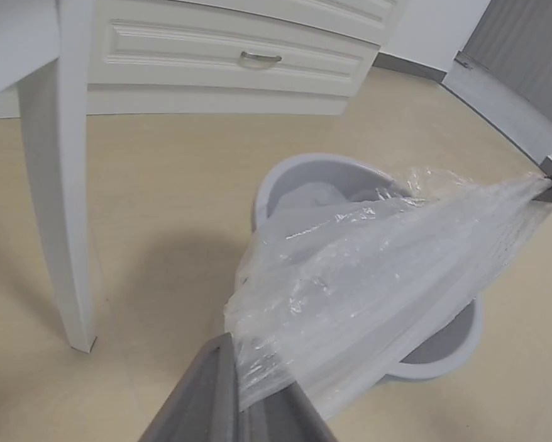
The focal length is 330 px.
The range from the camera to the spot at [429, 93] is 183.7 centimetres.
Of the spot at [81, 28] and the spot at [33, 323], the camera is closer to the spot at [81, 28].
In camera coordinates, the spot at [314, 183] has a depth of 34.6 centimetres.
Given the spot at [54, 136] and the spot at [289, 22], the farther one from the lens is the spot at [289, 22].
